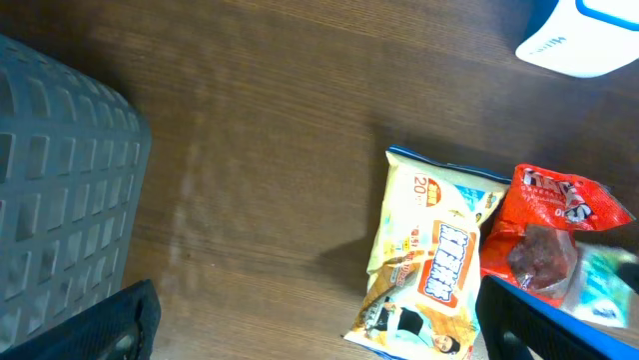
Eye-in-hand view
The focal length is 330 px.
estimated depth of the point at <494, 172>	35.0 cm
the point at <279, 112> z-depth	34.9 cm
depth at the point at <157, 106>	35.0 cm
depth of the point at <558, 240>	31.9 cm
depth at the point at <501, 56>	34.2 cm
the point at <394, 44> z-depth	34.3 cm
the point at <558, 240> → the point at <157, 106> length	43.8 cm
